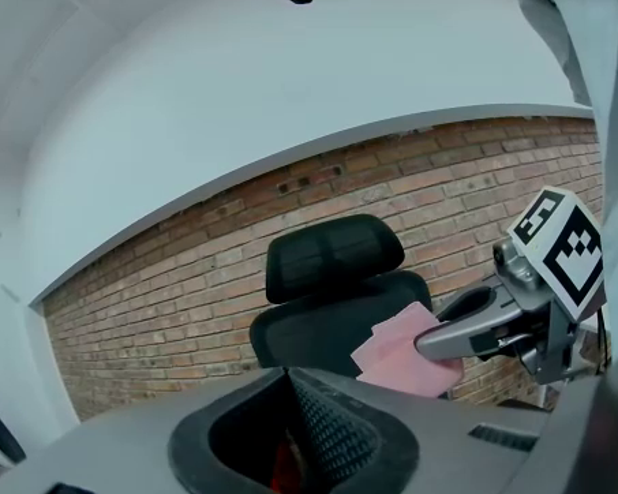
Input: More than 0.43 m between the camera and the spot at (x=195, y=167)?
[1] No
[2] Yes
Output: 2
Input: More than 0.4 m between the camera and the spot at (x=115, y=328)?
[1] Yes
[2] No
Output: 1
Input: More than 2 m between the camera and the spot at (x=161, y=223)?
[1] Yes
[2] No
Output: 2
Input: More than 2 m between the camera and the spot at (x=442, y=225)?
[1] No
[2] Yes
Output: 1
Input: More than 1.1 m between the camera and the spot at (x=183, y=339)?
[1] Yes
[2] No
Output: 2
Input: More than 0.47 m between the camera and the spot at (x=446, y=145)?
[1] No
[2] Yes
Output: 2
